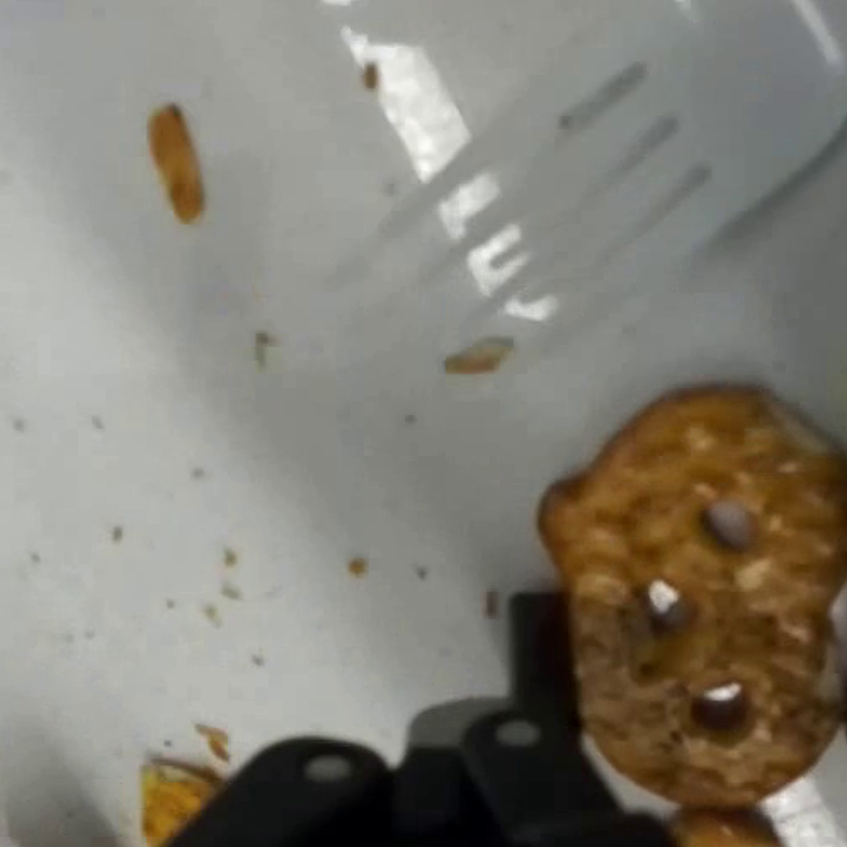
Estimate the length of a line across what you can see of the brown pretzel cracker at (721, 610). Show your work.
Real span ≈ 5.6 cm
Edge pixels: (673, 391), (763, 799)
Apparent span = √((763 - 673)² + (799 - 391)²) = 418 px
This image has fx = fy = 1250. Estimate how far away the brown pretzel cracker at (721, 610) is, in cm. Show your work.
Depth = focal length · real span / apparent span = 1250 · 5.6 / 418 = 16.7 cm
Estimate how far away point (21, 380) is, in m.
0.167
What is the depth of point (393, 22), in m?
0.145
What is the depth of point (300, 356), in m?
0.162
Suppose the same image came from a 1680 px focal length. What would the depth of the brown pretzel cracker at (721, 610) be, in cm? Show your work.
Depth = focal length · real span / apparent span = 1680 · 5.6 / 418 = 22.5 cm
